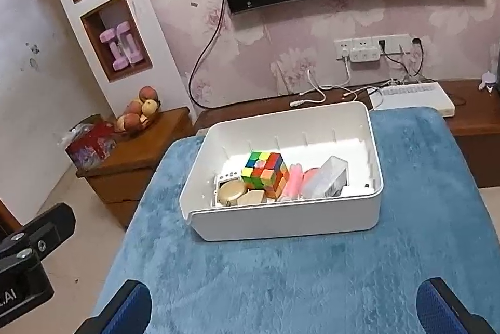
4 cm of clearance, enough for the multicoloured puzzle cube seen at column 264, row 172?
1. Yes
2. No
2

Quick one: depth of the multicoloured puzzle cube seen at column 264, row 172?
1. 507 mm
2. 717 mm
1

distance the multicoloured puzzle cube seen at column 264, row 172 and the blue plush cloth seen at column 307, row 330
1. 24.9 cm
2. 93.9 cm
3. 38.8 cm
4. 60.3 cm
1

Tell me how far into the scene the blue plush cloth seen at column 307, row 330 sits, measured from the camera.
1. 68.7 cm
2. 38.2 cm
2

